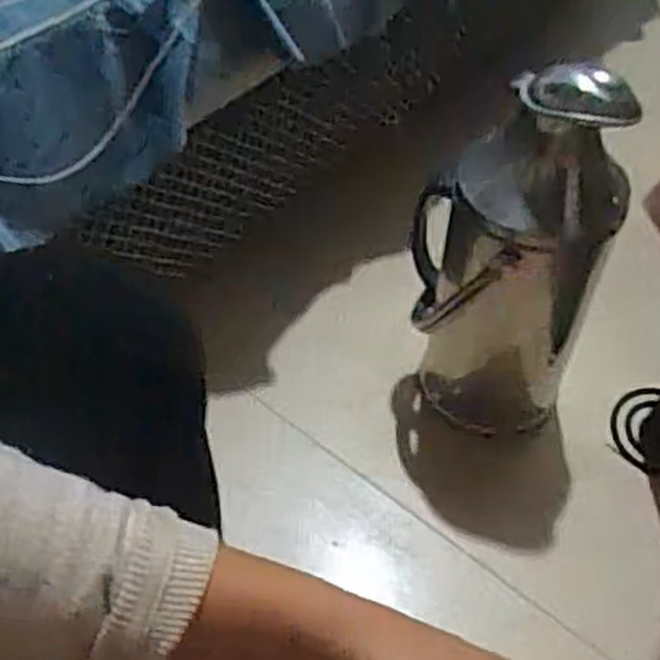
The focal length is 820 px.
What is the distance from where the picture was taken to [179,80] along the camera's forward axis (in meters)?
0.741

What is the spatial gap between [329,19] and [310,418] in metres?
0.414

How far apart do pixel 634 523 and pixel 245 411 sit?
42.5 cm

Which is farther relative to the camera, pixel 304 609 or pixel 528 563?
pixel 528 563

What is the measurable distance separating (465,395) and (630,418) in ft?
0.574

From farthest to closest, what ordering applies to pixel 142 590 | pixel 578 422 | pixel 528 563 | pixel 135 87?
pixel 578 422
pixel 528 563
pixel 135 87
pixel 142 590

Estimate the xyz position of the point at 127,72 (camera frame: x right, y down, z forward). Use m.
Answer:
(-0.168, -0.213, 0.690)

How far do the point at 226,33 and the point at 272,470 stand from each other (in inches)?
17.29

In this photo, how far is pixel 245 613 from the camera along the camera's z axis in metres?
0.339

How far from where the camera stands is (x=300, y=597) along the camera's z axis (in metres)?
0.345

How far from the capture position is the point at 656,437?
0.872m

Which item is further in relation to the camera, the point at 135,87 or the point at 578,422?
the point at 578,422

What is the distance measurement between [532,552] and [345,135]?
1.672ft

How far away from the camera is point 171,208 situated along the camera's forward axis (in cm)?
83.5

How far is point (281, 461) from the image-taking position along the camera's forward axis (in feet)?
2.915

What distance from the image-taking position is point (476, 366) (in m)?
0.942

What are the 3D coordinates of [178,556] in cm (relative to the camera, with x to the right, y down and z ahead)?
(-6.3, 9.3, 33.4)

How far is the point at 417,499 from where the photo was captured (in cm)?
87.2

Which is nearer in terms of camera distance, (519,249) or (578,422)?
(519,249)

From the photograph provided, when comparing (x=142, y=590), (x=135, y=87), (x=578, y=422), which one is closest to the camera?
(x=142, y=590)

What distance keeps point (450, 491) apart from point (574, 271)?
0.268m

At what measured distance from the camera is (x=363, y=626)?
0.349 meters

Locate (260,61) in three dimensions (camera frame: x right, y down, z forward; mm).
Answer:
(-68, -261, 814)
